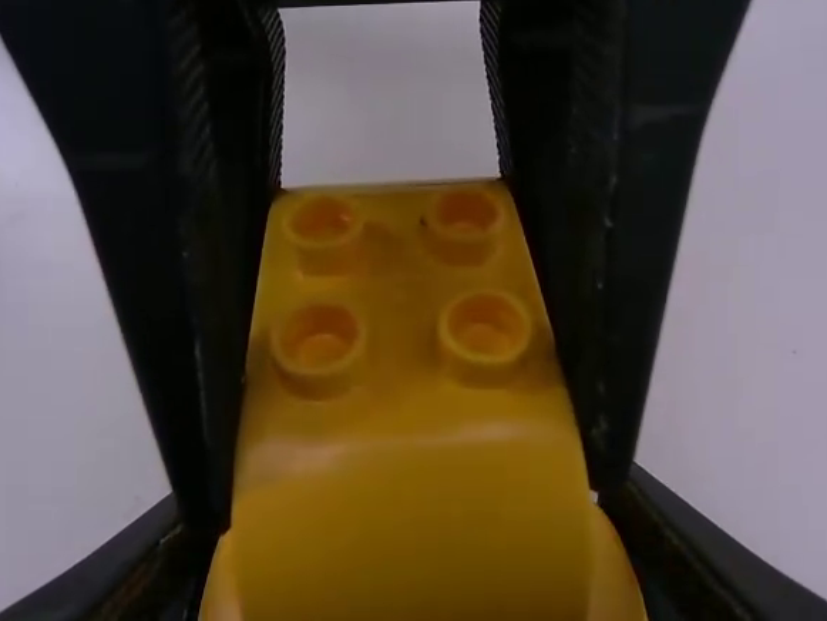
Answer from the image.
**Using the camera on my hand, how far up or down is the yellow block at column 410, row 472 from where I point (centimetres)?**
3.2 cm up

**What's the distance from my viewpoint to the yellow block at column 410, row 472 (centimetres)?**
About 5.6 cm

